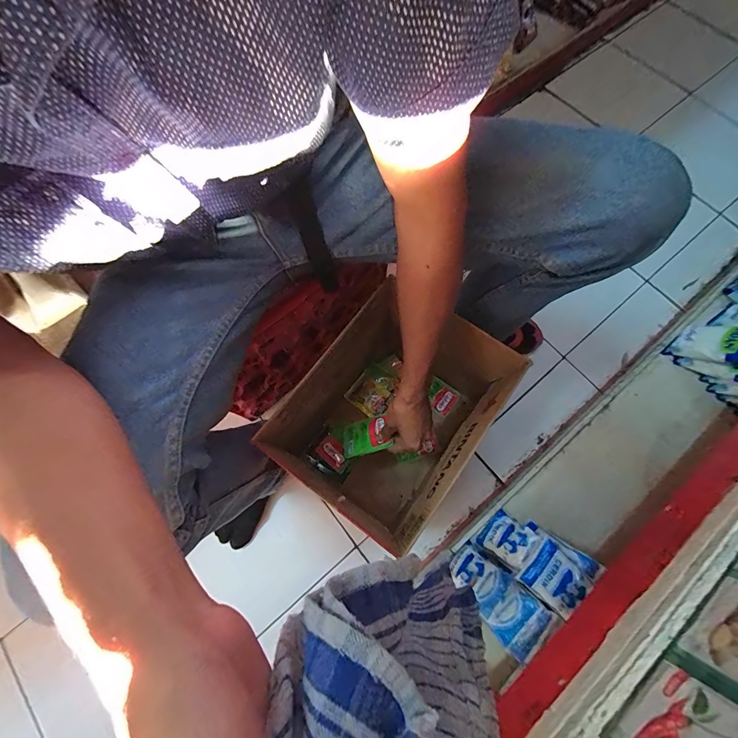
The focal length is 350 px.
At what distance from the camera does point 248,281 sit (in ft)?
1.316

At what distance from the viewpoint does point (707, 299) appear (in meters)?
0.771

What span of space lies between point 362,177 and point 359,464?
53.9 cm

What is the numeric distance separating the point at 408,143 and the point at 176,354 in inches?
10.61

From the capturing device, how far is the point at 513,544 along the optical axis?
56.3 centimetres

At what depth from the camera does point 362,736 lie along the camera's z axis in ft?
0.475

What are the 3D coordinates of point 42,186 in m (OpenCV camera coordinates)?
(-0.199, -0.111, 0.212)

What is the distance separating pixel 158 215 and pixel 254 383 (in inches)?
14.79

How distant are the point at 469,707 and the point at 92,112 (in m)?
0.392

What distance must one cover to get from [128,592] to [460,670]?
215mm

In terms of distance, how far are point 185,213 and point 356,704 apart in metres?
0.321

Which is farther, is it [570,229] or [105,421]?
[570,229]

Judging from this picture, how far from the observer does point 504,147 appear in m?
0.322

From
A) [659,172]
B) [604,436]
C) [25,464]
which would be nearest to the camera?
[25,464]

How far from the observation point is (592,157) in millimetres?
309

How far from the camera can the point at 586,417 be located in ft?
2.219

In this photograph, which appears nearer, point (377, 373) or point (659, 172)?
point (659, 172)

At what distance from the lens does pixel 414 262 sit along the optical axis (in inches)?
13.61

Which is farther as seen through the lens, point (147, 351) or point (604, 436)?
point (604, 436)

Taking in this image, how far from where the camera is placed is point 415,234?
1.062 feet

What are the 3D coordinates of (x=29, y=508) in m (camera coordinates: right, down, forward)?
(-0.182, 0.074, 0.186)

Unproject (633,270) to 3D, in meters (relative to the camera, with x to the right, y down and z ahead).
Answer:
(0.636, -0.236, 0.837)

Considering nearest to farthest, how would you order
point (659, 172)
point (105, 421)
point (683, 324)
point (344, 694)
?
point (344, 694)
point (105, 421)
point (659, 172)
point (683, 324)
